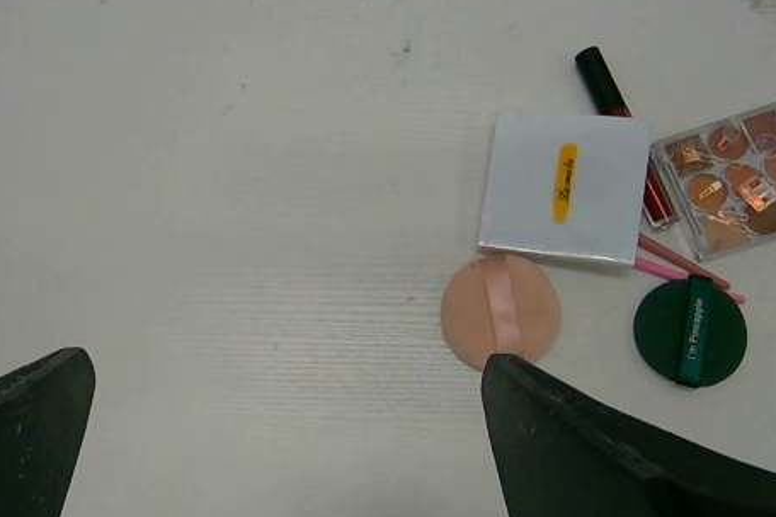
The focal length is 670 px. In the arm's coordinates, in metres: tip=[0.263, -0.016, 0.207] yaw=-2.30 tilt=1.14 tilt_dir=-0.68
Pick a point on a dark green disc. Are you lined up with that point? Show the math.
Dark green disc: pixel (684, 332)
Where the gripper would land if lowered vertically: (344, 419)
Gap right in the picture ≈ 0.164 m
Gap up in the picture ≈ 0.038 m
Picture right, in the arm's axes = (cos(yaw), sin(yaw)) = (cos(-2.30), sin(-2.30)) = (-0.666, -0.746)
Picture up, in the arm's axes = (-sin(yaw), cos(yaw)) = (0.746, -0.666)
Move = gap right * picture right + gap up * picture up = 0.164 * (-0.666, -0.746) + 0.038 * (0.746, -0.666) = (-0.081, -0.148) m
New position = tip + move = (0.263, -0.016) + (-0.081, -0.148) = (0.182, -0.164) m
Length of the move = sqrt((-0.081)^2 + (-0.148)^2) = 0.169 m
Lined up (within 0.02 m)? 0.169 >= 0.02, so no
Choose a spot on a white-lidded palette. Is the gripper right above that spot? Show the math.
White-lidded palette: pixel (560, 184)
Where the gripper would land if lowered vertically: (344, 419)
Gap right in the picture ≈ 0.110 m
Gap up in the picture ≈ 0.112 m
Picture right, in the arm's axes = (cos(yaw), sin(yaw)) = (cos(-2.30), sin(-2.30)) = (-0.666, -0.746)
Picture up, in the arm's axes = (-sin(yaw), cos(yaw)) = (0.746, -0.666)
Move = gap right * picture right + gap up * picture up = 0.110 * (-0.666, -0.746) + 0.112 * (0.746, -0.666) = (0.010, -0.157) m
New position = tip + move = (0.263, -0.016) + (0.010, -0.157) = (0.273, -0.173) m
Length of the move = sqrt(0.010^2 + (-0.157)^2) = 0.157 m
Lined up (within 0.02 m)? 0.157 >= 0.02, so no
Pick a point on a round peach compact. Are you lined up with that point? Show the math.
Round peach compact: pixel (504, 310)
Where the gripper would land if lowered vertically: (344, 419)
Gap right in the picture ≈ 0.079 m
Gap up in the picture ≈ 0.051 m
Picture right, in the arm's axes = (cos(yaw), sin(yaw)) = (cos(-2.30), sin(-2.30)) = (-0.666, -0.746)
Picture up, in the arm's axes = (-sin(yaw), cos(yaw)) = (0.746, -0.666)
Move = gap right * picture right + gap up * picture up = 0.079 * (-0.666, -0.746) + 0.051 * (0.746, -0.666) = (-0.015, -0.093) m
New position = tip + move = (0.263, -0.016) + (-0.015, -0.093) = (0.248, -0.109) m
Length of the move = sqrt((-0.015)^2 + (-0.093)^2) = 0.094 m
Lined up (within 0.02 m)? 0.094 >= 0.02, so no
